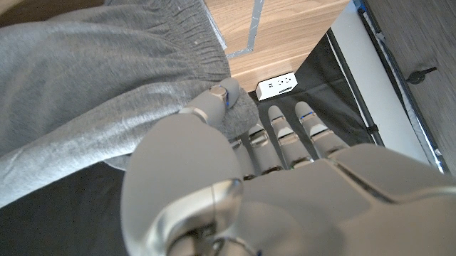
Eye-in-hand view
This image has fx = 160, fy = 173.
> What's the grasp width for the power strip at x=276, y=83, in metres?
0.065 metres
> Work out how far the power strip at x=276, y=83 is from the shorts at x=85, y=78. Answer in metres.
0.551 metres
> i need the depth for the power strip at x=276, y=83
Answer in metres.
0.579 metres
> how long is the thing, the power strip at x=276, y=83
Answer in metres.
0.151 metres
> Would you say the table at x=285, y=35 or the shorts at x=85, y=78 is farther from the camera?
the table
